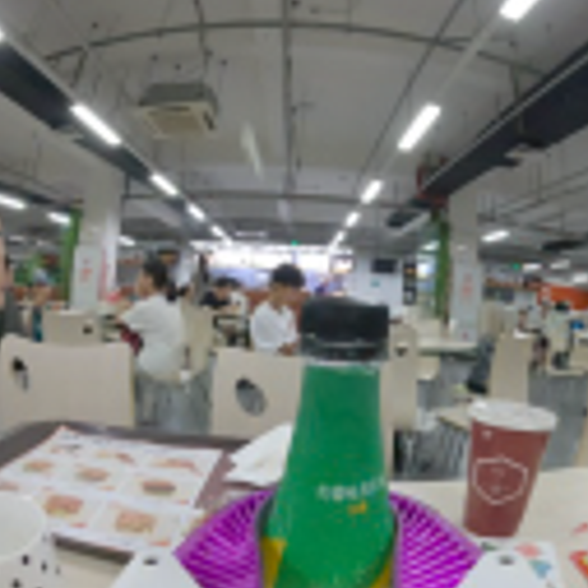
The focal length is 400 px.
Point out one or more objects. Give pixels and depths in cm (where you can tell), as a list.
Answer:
- printed paper liner [99, 502]: 33.2 cm
- red paper cup [511, 465]: 29.7 cm
- green plastic bottle [331, 511]

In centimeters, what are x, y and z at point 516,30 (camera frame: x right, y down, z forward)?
(197.6, -260.3, 274.0)

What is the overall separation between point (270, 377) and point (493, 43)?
4096 millimetres

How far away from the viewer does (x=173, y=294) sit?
8.804 ft

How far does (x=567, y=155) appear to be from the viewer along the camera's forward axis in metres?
4.757

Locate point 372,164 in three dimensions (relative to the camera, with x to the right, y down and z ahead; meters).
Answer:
(1.291, -2.238, 6.577)

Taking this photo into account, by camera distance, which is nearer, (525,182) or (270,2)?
(270,2)

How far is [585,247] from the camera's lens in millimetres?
6592

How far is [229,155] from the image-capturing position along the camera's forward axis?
653.8cm

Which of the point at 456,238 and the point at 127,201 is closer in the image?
the point at 456,238

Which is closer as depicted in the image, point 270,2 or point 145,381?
point 145,381

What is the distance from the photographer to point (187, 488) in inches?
15.42

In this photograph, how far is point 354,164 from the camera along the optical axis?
6.650 meters

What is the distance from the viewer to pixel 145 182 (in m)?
6.310

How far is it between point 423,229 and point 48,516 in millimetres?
8122

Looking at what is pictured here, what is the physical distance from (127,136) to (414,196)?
493.2 centimetres

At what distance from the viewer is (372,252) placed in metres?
7.703

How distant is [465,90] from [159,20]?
11.537ft
